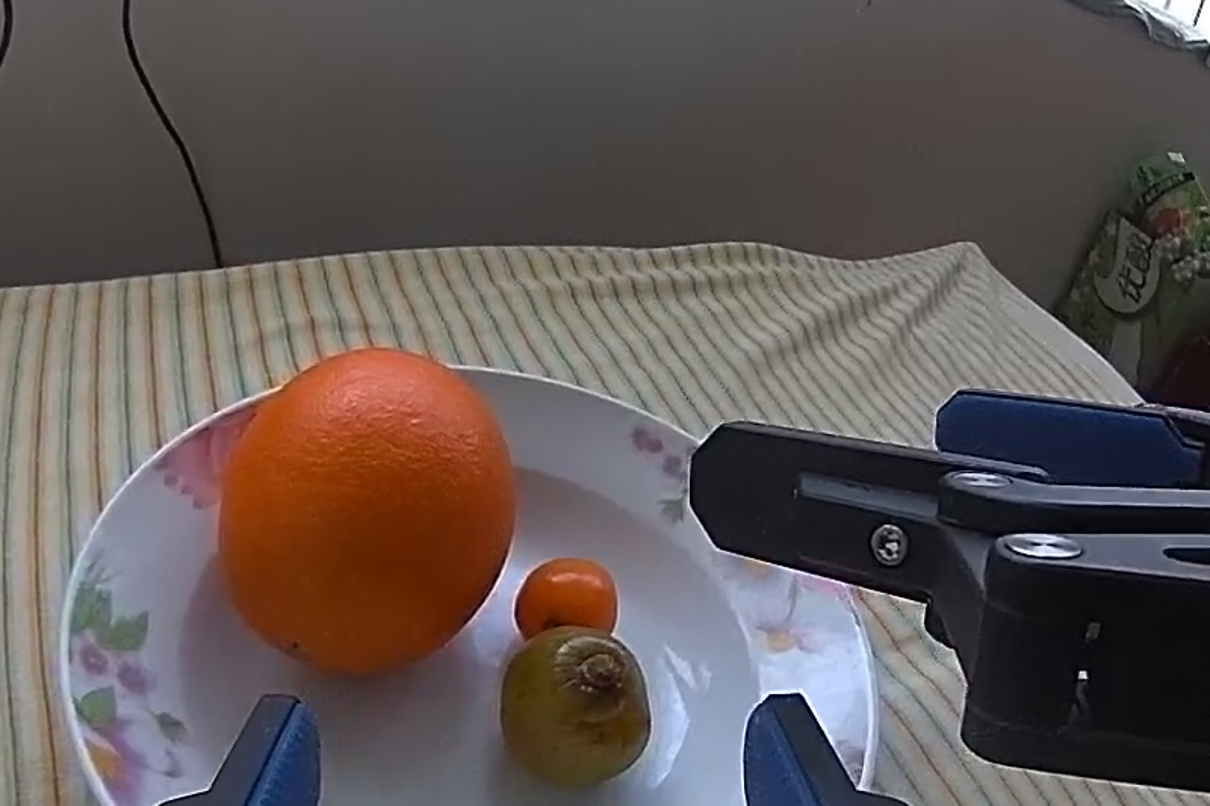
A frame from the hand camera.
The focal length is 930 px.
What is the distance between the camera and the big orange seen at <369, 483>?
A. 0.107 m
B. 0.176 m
B
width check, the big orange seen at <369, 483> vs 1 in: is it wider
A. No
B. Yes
B
